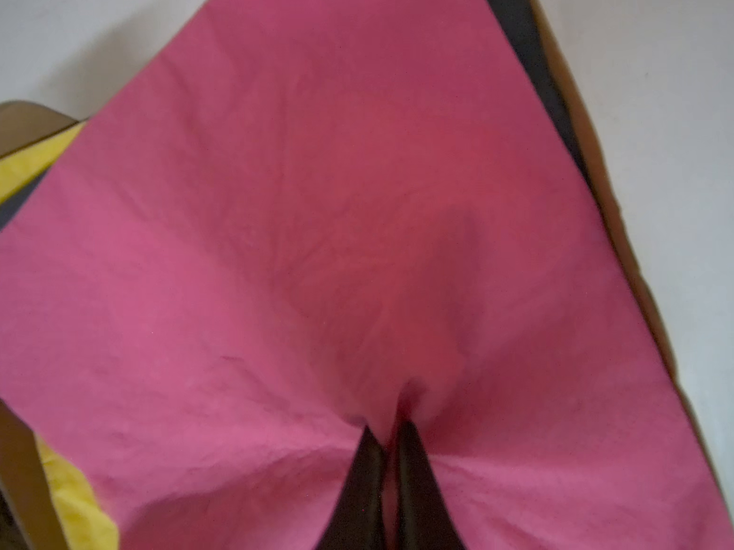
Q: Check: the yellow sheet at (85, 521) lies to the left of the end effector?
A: Yes
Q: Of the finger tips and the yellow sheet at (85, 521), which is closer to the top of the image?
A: The finger tips are closer to the top edge than the yellow sheet at (85, 521).
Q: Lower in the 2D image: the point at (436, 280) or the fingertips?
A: In the 2D image, the fingertips appear lower than the point at (436, 280).
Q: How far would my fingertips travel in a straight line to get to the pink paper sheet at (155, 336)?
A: Distance is 8.3 cm.
